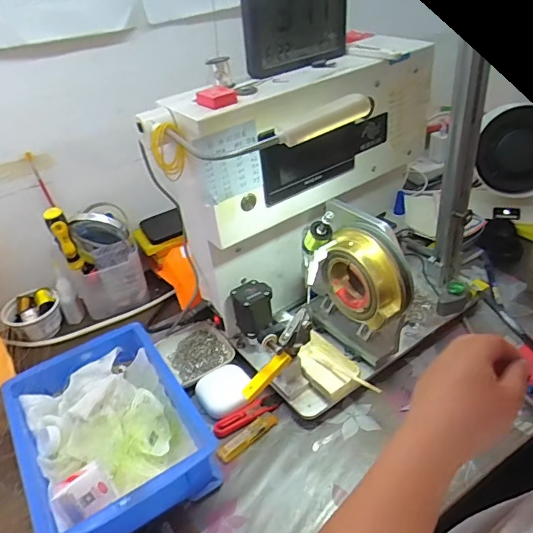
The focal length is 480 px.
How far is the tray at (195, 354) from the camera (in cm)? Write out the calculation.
Opposite edges: (169, 367), (223, 334)
Real span parallel to the image plane: about 8.8 cm
Span in pixels = sqrt((223 - 169)^2 + (367 - 334)^2) = 63 px
Depth = focal length * real span / span in pixels = 480 * 8.8 / 63 = 67.0 cm
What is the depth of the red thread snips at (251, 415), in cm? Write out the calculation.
Opposite edges: (214, 434), (275, 395)
Real span parallel to the image plane: about 8.8 cm
Span in pixels = sqrt((275 - 214)^2 + (434 - 395)^2) = 72 px
Depth = focal length * real span / span in pixels = 480 * 8.8 / 72 = 58.7 cm
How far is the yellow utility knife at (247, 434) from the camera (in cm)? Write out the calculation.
Opposite edges: (219, 459), (275, 415)
Real span parallel to the image plane: about 8.4 cm
Span in pixels = sqrt((275 - 219)^2 + (459 - 415)^2) = 71 px
Depth = focal length * real span / span in pixels = 480 * 8.4 / 71 = 56.8 cm
